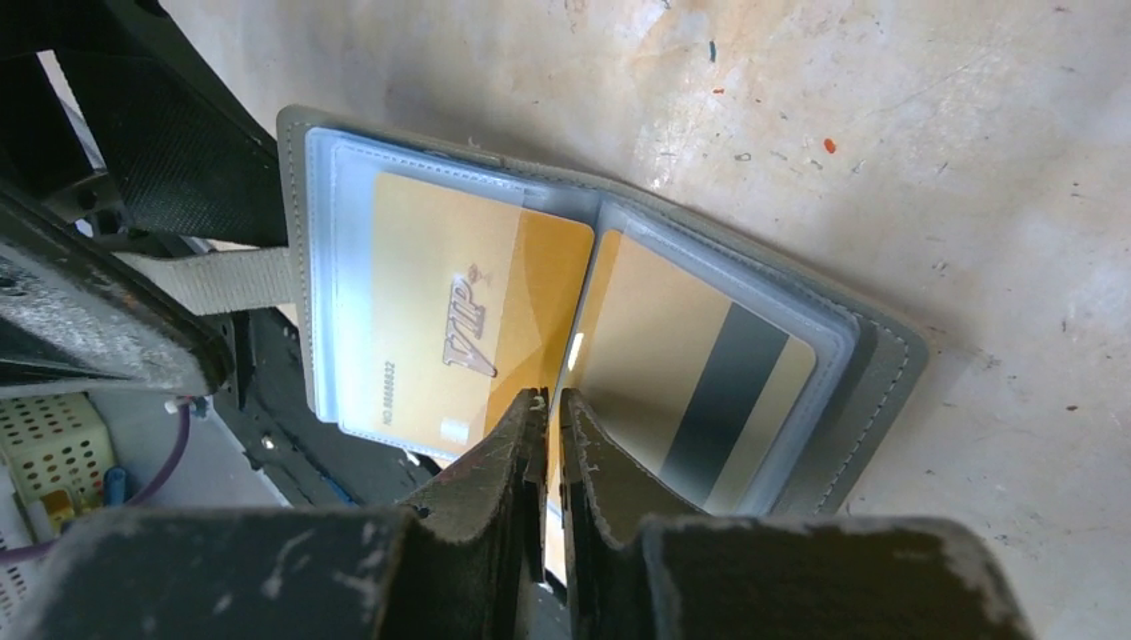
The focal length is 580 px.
After mirroring the image left-to-right, is the grey card holder at pixel 866,352 on the left or right side?
Left.
A person stands in front of the camera, facing it. Which of their hands, right or left, is farther from the grey card holder at pixel 866,352?
Right.
